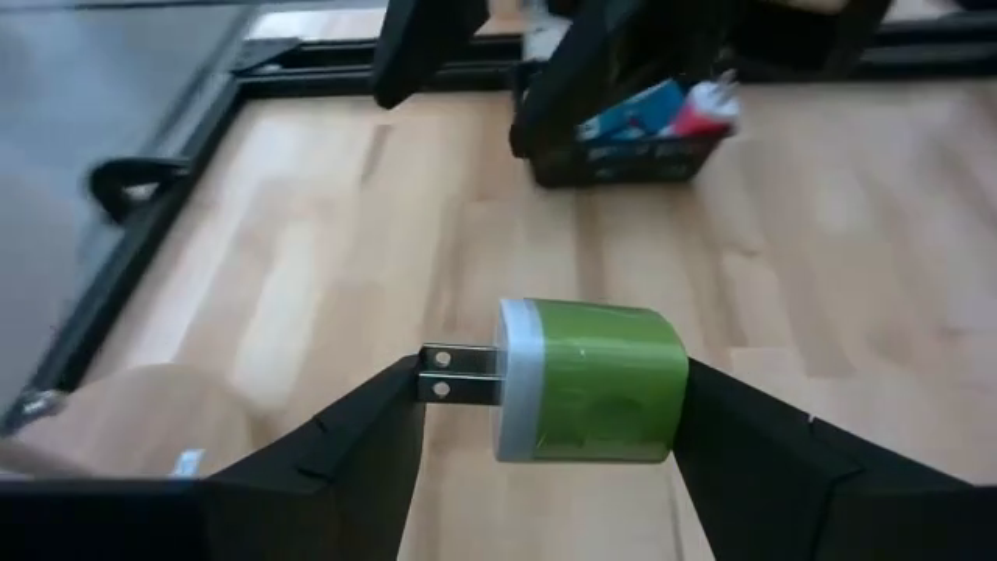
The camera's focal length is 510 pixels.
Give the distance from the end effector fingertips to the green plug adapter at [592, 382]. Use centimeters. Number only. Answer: 2.4
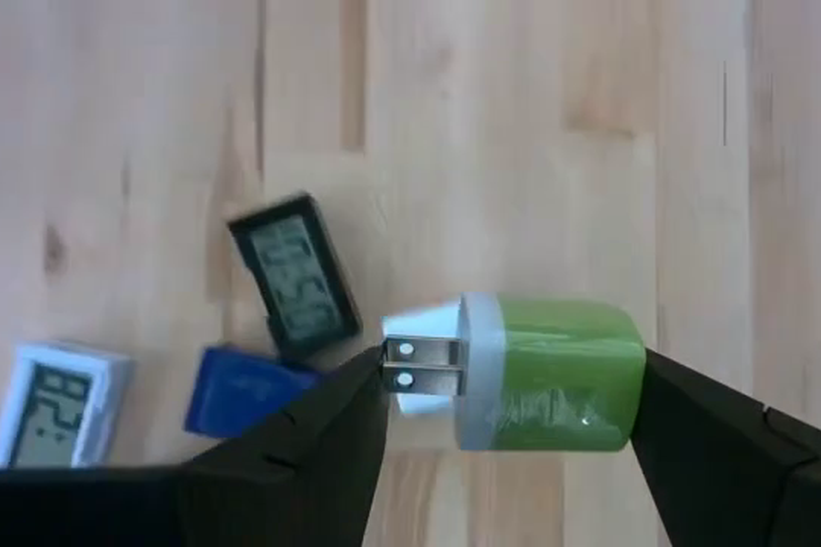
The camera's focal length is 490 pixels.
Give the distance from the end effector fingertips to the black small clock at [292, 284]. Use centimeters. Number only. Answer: 11.5
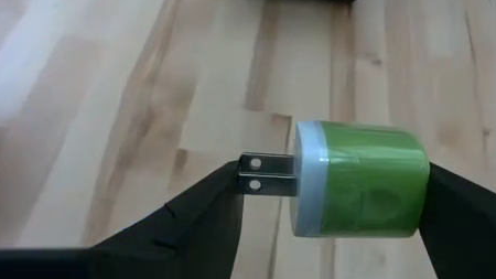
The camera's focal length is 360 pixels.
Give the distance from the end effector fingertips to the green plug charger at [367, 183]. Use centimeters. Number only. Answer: 2.4
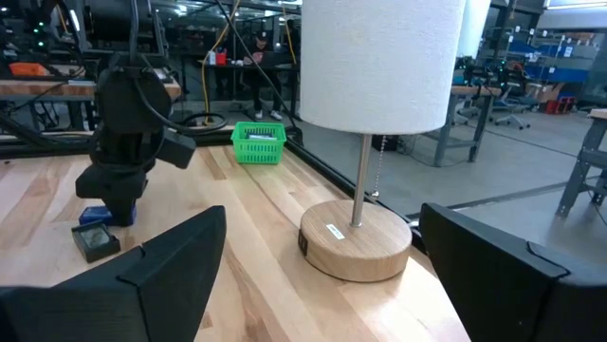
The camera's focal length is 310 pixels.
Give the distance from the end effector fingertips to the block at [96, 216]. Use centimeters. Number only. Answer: 39.9
